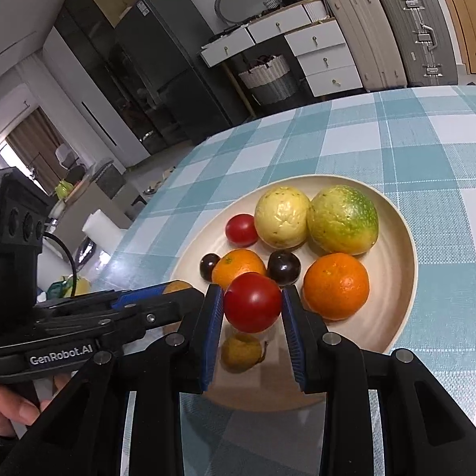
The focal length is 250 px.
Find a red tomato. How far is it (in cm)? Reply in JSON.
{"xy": [252, 302], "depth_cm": 12.4}
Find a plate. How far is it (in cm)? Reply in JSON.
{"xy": [267, 386], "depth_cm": 15.0}
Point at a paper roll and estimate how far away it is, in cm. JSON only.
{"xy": [99, 228], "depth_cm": 57.8}
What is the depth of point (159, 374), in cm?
6.0
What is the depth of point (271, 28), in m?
1.390
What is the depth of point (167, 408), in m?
0.049
